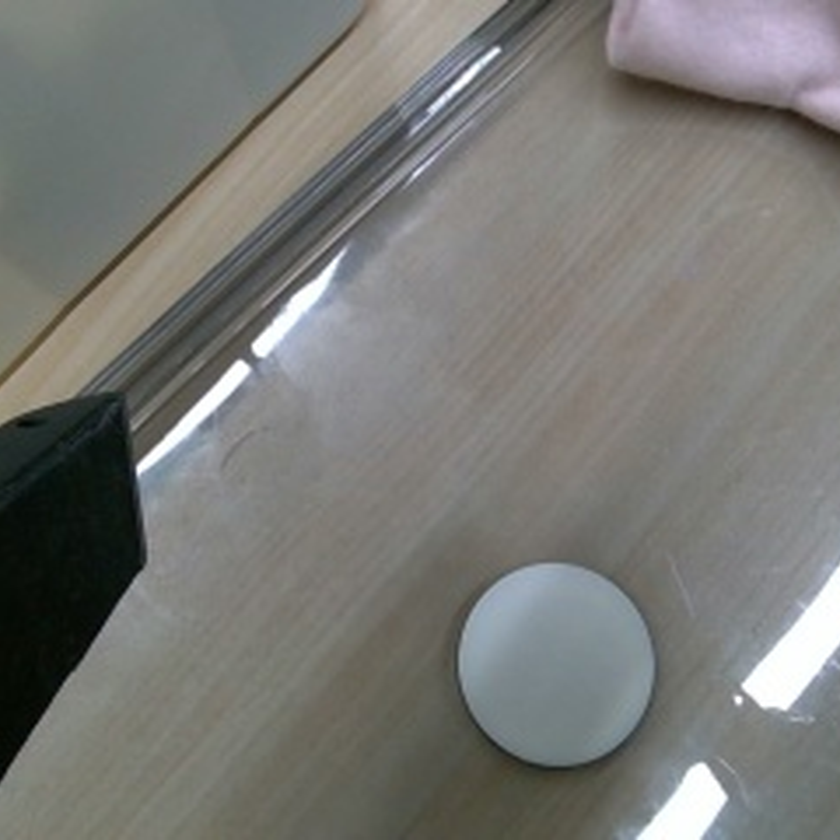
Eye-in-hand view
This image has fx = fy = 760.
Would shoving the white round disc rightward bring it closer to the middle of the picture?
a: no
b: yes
a
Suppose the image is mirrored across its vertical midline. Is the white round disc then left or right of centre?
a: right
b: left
b
